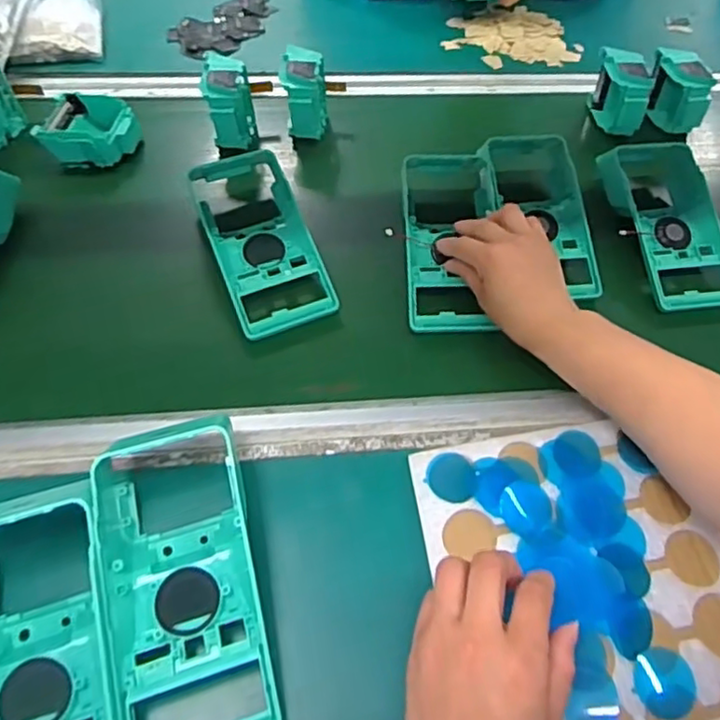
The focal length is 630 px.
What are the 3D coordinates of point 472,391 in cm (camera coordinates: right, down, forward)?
(9.1, 2.3, 49.9)

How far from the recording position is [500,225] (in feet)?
1.637

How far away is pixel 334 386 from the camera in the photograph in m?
0.514

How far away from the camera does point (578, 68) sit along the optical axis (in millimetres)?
750

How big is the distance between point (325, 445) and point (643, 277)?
1.057ft

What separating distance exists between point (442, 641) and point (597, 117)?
1.938ft

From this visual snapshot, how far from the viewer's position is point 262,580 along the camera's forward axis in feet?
1.409

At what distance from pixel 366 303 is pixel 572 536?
244 millimetres

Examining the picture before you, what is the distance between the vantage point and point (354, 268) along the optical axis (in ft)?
1.824

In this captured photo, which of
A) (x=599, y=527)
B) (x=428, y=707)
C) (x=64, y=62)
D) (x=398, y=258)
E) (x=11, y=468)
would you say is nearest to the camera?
(x=428, y=707)

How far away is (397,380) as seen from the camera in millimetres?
505

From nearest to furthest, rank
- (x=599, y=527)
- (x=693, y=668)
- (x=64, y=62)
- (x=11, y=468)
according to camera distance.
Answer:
(x=693, y=668)
(x=599, y=527)
(x=11, y=468)
(x=64, y=62)

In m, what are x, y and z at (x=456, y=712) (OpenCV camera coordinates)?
(0.046, 0.158, 0.307)

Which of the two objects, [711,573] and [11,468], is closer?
[711,573]

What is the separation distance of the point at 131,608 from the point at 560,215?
464mm

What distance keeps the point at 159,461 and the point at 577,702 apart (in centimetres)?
30.5

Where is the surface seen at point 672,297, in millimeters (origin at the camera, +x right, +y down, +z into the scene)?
(278, -55, 531)

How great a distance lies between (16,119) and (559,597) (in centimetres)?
70.0

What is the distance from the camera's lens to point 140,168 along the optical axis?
2.184 feet

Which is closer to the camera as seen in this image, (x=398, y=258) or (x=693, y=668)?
(x=693, y=668)

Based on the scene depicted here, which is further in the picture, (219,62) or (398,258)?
(219,62)

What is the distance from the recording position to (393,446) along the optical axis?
470 mm

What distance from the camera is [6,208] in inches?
23.30
